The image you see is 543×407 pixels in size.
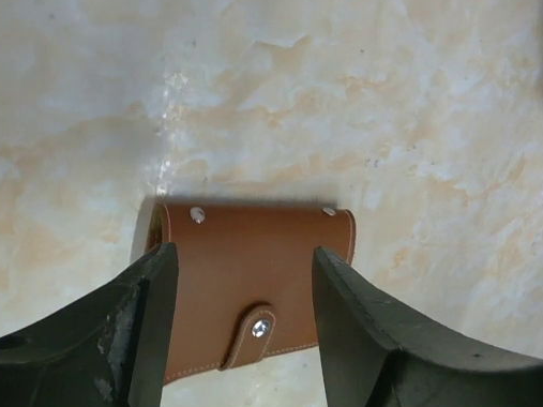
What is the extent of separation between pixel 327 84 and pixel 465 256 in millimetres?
189

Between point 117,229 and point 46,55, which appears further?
point 117,229

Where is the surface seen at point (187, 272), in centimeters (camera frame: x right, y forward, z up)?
(-3.5, 19.1, -2.9)

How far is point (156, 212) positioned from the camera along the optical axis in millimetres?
190

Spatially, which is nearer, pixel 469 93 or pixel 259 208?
pixel 259 208

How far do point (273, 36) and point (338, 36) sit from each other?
3.5cm

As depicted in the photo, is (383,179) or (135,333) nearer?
(135,333)

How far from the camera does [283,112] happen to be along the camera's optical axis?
0.687 feet

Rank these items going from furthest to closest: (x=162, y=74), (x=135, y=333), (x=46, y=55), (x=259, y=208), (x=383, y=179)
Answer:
(x=383, y=179), (x=259, y=208), (x=162, y=74), (x=46, y=55), (x=135, y=333)

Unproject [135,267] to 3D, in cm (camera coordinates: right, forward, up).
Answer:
(-3.6, 12.0, -1.7)

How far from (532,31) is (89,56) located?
259mm

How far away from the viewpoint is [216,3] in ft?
0.573

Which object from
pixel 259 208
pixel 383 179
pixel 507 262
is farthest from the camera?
pixel 507 262

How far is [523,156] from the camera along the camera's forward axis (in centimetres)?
32.9

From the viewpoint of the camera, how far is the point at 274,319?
224mm

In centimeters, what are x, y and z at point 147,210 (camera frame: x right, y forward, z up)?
(-5.2, 19.0, -0.3)

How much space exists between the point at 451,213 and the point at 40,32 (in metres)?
0.259

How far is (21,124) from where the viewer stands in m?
0.153

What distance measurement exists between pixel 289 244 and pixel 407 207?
0.098 meters

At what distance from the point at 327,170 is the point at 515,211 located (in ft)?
0.631

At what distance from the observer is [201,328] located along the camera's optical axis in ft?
0.668

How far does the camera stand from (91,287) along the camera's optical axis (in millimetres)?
190

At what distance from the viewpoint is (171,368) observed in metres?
0.203
